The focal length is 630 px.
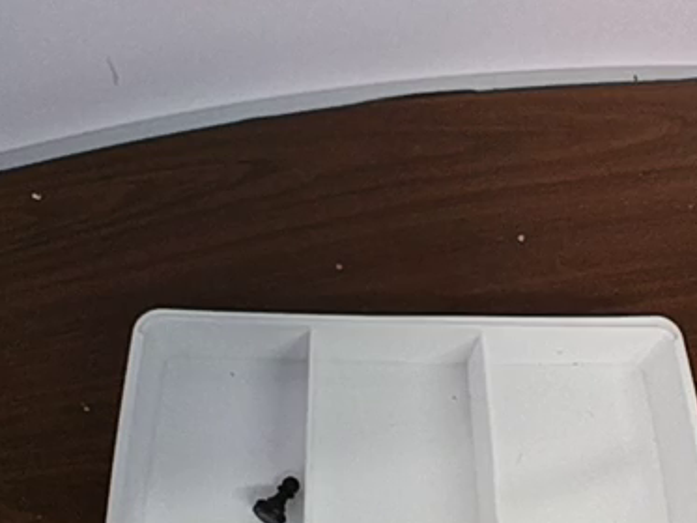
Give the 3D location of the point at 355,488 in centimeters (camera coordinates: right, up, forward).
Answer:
(0.3, -10.5, 27.7)

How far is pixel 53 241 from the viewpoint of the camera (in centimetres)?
35.9

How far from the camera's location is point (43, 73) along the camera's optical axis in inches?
15.05

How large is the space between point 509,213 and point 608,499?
0.598 feet

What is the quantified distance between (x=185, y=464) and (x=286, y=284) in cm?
11.4

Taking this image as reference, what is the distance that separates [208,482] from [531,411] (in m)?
0.16

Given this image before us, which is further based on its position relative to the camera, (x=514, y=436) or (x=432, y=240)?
(x=432, y=240)

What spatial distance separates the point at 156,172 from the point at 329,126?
0.393 ft

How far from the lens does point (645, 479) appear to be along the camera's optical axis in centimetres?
28.1

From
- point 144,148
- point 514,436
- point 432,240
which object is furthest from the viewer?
point 144,148

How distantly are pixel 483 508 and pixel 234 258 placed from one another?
19.2cm

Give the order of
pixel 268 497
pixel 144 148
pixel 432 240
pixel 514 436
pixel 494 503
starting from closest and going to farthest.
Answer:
1. pixel 494 503
2. pixel 268 497
3. pixel 514 436
4. pixel 432 240
5. pixel 144 148

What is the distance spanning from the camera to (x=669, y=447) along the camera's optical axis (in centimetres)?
27.7

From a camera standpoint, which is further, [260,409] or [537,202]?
[537,202]

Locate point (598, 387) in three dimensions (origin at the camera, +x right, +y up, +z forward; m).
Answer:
(0.132, -0.066, 0.309)

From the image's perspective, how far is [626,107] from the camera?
0.45 meters

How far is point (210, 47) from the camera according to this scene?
40.4 centimetres

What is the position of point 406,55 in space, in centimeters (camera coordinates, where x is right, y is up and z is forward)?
(4.2, 15.3, 44.9)

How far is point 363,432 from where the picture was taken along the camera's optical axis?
0.962 ft

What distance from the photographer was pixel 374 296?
1.125 feet

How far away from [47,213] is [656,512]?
0.39 meters

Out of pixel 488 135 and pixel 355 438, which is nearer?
pixel 355 438

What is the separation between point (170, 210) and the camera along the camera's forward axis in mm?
374
